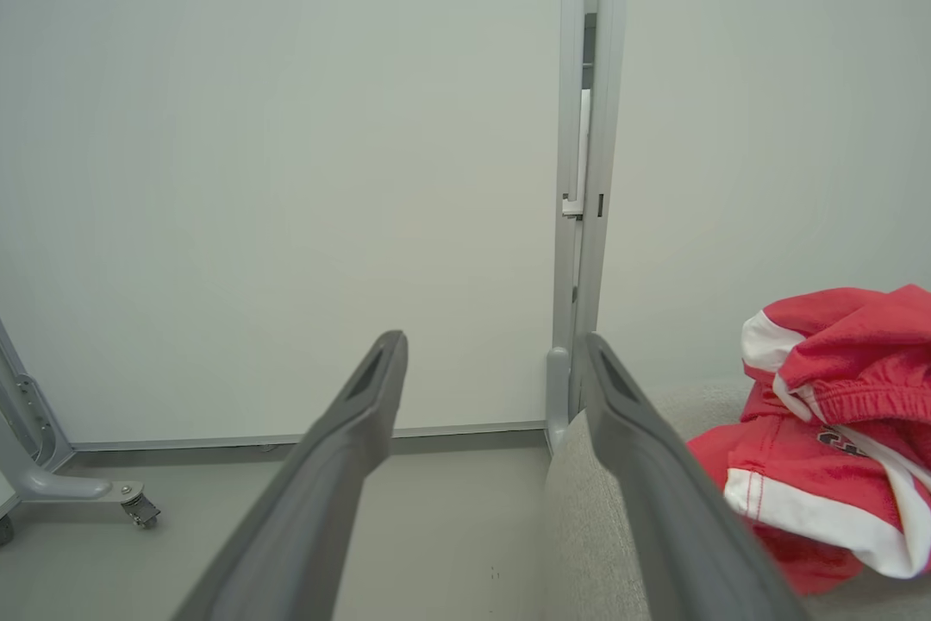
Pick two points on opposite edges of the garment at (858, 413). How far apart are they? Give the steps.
Real size ~ 15.1 cm
Opposite edges: (846, 289), (875, 569)
Apparent size = sqrt((875 - 846)**2 + (569 - 289)**2) = 281 px
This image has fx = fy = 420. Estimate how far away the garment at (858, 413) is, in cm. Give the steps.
Distance from the camera = focal length * real size / apparent size = 420 * 15.1 / 281 = 22.6 cm
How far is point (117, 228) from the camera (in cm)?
63.5
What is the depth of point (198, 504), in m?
0.747
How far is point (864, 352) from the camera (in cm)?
21.9
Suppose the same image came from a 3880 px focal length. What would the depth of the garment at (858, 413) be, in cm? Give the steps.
Distance from the camera = focal length * real size / apparent size = 3880 * 15.1 / 281 = 208.5 cm
